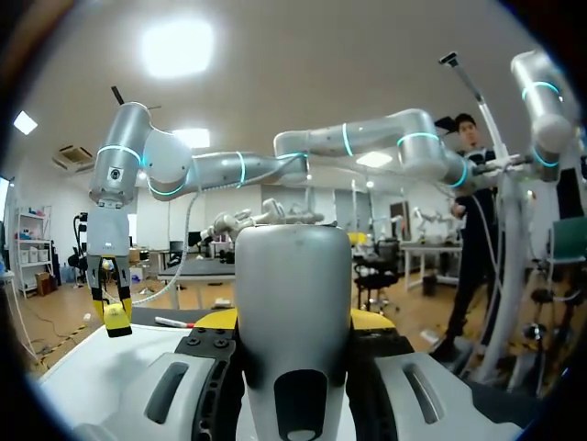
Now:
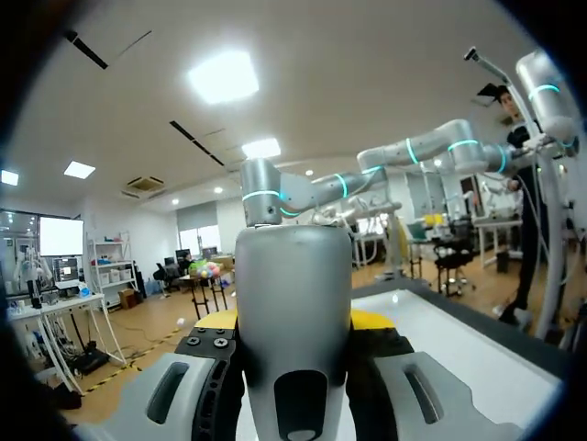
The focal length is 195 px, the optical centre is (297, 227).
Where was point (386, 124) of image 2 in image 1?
hidden
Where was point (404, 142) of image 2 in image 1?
[338, 127]
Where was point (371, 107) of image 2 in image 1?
[315, 114]
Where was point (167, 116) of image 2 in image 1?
[108, 80]
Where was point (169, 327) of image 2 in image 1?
[77, 322]
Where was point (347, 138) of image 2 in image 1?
hidden
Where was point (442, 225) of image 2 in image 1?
[365, 245]
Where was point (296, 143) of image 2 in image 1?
[228, 138]
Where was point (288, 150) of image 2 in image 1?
[219, 142]
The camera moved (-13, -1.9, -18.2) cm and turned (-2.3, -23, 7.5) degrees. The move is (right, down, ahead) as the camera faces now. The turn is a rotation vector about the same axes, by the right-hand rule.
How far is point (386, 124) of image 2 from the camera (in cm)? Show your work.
Match in image 1: hidden, so can't triangulate
Depth by eye: about 274.2 cm
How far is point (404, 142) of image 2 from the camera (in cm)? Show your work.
Match in image 1: (338, 127)
Lens distortion: too large to triangulate
Depth by eye: about 59.2 cm
